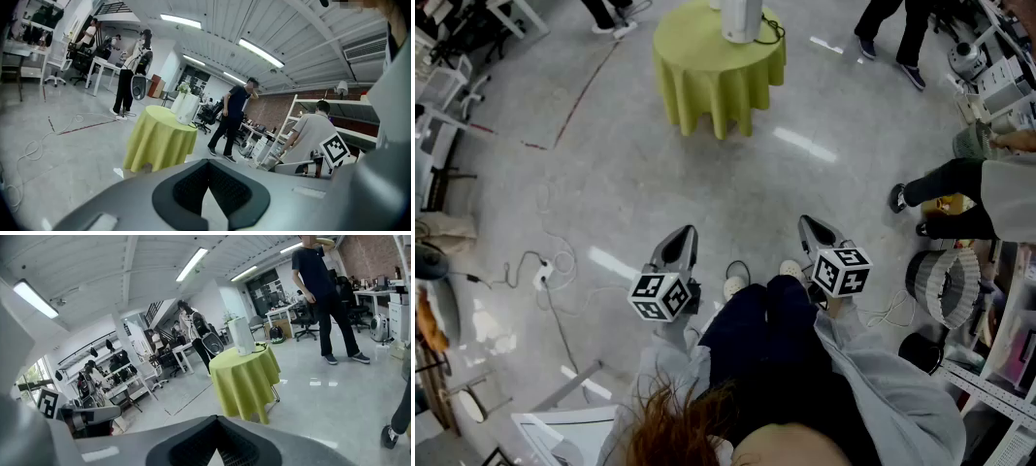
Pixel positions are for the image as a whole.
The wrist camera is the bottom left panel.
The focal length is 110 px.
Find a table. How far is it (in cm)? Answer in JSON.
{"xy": [245, 376], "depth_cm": 66.5}
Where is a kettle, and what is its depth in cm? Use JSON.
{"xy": [241, 335], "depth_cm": 68.9}
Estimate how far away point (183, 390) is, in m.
2.176
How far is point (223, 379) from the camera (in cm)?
75.9
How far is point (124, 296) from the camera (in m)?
2.193
